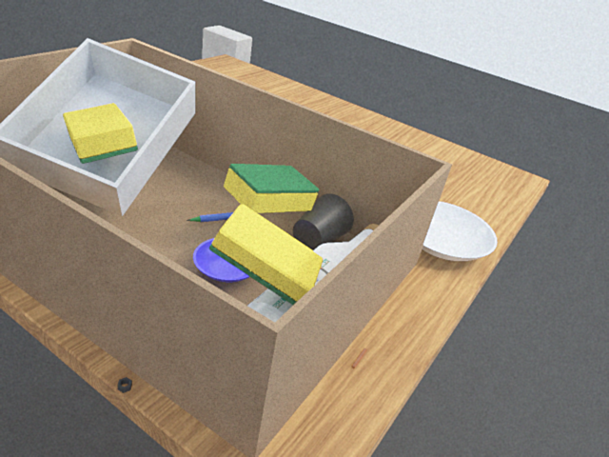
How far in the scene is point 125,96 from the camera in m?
0.756

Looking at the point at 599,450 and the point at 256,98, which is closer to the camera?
the point at 256,98

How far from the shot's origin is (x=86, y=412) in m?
1.289

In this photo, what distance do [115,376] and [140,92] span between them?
1.418ft

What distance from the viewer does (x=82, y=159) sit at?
61.8 cm

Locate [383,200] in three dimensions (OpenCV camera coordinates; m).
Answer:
(0.116, -0.041, 0.745)

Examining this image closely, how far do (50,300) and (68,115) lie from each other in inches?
9.86

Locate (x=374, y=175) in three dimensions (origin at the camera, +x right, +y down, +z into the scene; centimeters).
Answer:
(10.1, -7.6, 73.7)

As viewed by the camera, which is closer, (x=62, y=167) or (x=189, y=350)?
(x=189, y=350)

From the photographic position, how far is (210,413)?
480 mm

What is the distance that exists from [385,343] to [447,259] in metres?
0.205

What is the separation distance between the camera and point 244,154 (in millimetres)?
857

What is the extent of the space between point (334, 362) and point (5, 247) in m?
0.395

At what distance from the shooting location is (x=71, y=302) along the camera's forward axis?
1.783ft

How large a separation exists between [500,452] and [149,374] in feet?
3.939

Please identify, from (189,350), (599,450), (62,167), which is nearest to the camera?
(189,350)

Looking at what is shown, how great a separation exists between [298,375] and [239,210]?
7.21 inches

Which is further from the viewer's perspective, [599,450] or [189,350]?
[599,450]

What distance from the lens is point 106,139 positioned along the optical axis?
0.620 metres

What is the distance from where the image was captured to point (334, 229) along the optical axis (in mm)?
726

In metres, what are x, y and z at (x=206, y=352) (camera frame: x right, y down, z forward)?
(-0.084, 0.107, 0.441)

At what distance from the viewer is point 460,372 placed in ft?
5.247

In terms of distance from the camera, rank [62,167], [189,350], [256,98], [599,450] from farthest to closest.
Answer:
[599,450] > [256,98] > [62,167] > [189,350]
